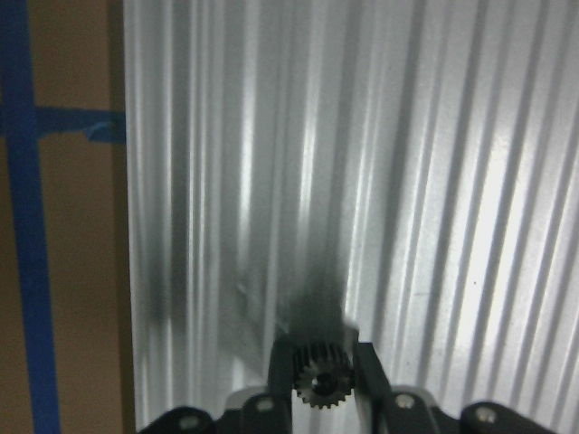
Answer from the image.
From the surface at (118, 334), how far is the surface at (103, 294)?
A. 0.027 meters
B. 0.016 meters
B

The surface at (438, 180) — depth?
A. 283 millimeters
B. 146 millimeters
B

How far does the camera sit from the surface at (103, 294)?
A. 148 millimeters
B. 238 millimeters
A

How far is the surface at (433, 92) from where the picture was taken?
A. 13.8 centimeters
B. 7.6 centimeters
A

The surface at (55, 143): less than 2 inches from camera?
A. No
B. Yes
A

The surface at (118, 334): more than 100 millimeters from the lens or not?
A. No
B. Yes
B

